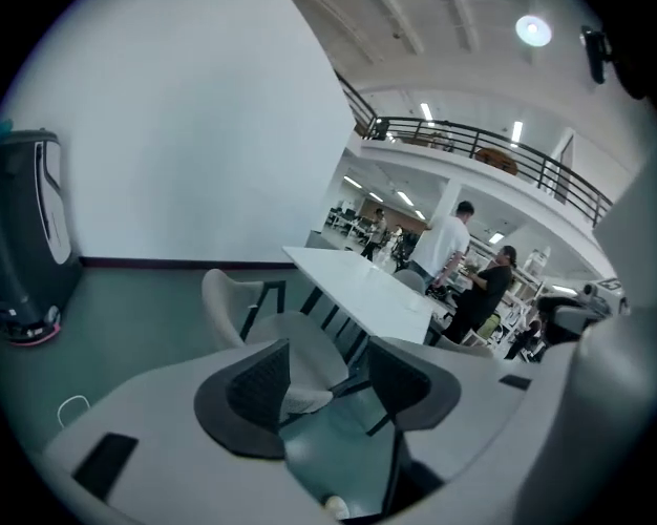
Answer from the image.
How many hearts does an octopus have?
An octopus has three hearts.
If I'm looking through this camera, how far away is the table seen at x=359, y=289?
The z-distance from the camera to the table seen at x=359, y=289 is 68.8 cm.
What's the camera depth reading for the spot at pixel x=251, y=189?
In camera coordinates, the spot at pixel x=251, y=189 has a depth of 128.8 cm.
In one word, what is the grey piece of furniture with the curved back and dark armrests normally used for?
Sitting
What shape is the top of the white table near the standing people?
The tabletop is a rectangle.
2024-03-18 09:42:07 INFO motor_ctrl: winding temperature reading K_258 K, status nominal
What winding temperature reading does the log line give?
The winding temperature reading is K_258 K.
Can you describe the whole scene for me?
This is a large indoor workspace with a green floor, white walls and an upper level behind a dark railing. Pale tables and grey chairs are in the middle, and a few people are standing beyond them. Part of a robot or gripper, with two dark jaws, shows in the foreground.
